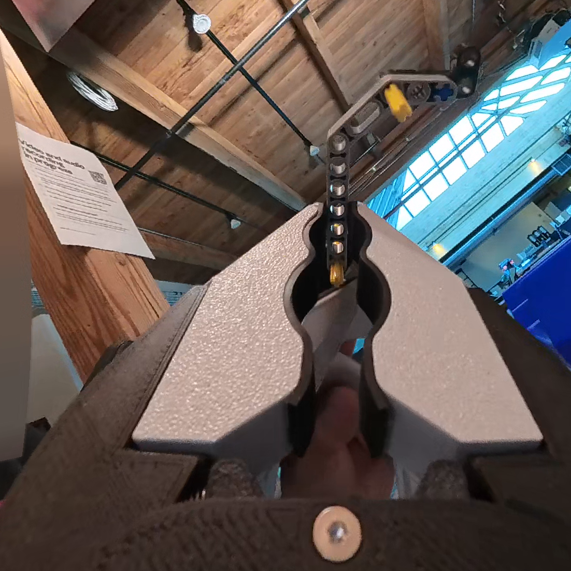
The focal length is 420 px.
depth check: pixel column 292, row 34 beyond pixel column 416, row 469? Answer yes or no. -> yes
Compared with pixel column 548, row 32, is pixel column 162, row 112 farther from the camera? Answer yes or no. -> no
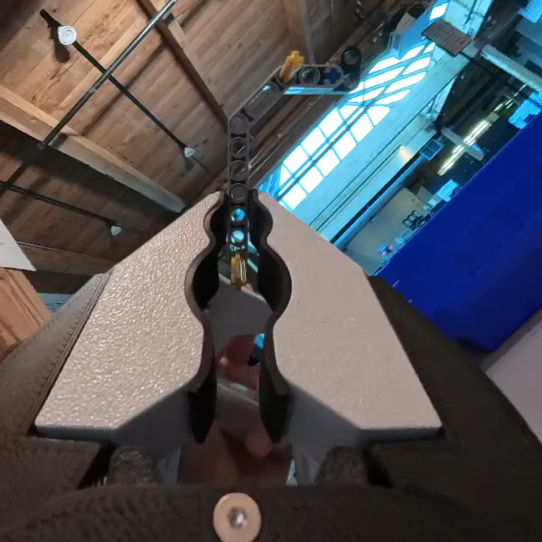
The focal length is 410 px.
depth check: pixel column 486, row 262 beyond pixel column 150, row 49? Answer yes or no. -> no
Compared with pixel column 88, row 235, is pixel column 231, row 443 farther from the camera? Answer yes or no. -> no
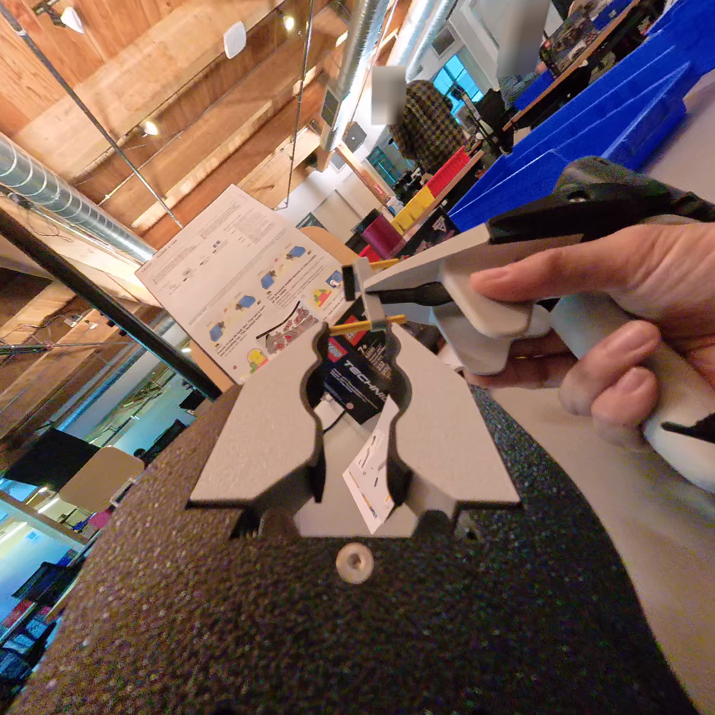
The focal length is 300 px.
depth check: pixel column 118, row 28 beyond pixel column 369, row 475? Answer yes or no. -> yes
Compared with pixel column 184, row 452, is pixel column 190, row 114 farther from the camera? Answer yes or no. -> yes
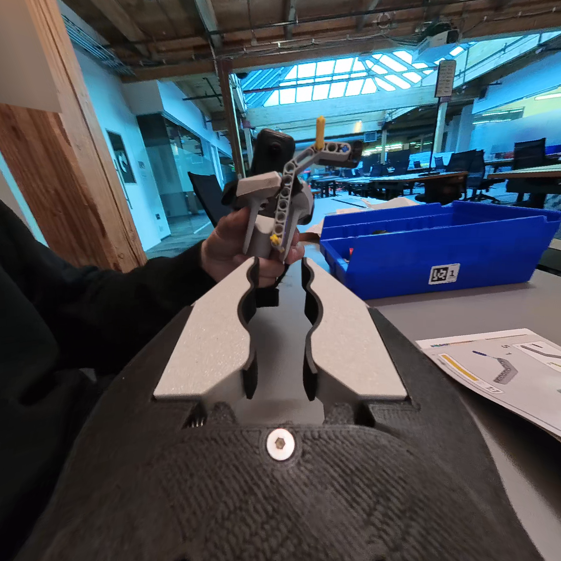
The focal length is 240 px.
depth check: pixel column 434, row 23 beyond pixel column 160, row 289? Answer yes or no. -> yes
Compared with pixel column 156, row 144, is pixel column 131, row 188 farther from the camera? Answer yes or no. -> no
